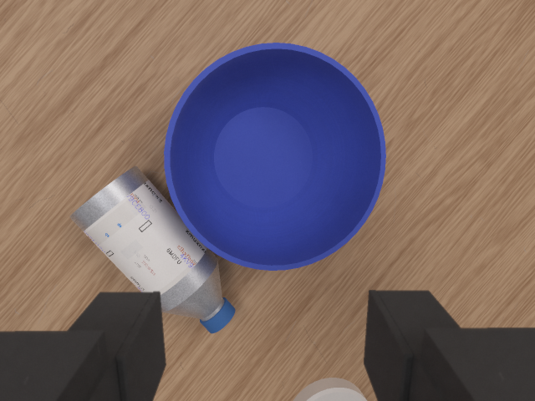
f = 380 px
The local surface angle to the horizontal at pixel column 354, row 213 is 85 deg.
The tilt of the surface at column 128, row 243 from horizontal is 9 deg.
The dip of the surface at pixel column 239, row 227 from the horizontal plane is 51 deg.
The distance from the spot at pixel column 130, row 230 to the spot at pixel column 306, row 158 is 171 millimetres.
